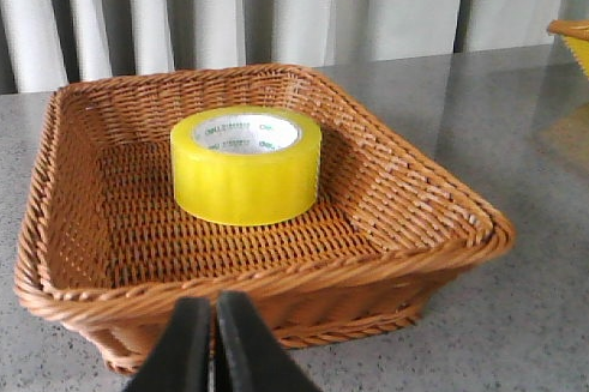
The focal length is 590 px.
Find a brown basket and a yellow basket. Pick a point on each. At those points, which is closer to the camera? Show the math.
Brown basket: at (109, 252), depth ≈ 38.4 cm
Yellow basket: at (584, 36), depth ≈ 65.9 cm
Comparison: 38.4 < 65.9
Closer: brown basket
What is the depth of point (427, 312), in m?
0.33
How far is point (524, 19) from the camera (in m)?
0.80
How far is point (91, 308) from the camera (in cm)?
24.4
